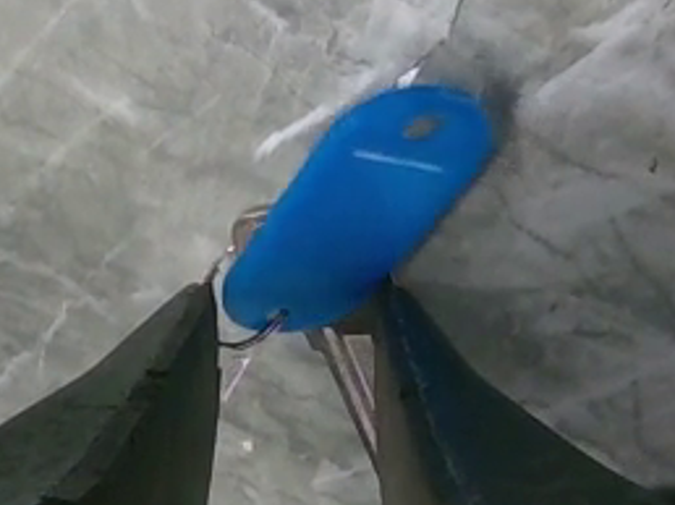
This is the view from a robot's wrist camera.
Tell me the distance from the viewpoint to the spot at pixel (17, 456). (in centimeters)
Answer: 8.7
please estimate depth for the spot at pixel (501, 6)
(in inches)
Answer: 4.8
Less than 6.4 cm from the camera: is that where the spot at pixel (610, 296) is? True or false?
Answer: False
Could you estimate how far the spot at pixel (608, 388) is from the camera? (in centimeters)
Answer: 14.4
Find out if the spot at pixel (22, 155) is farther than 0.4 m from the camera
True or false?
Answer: False
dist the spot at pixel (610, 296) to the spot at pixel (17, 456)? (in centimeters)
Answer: 8.0
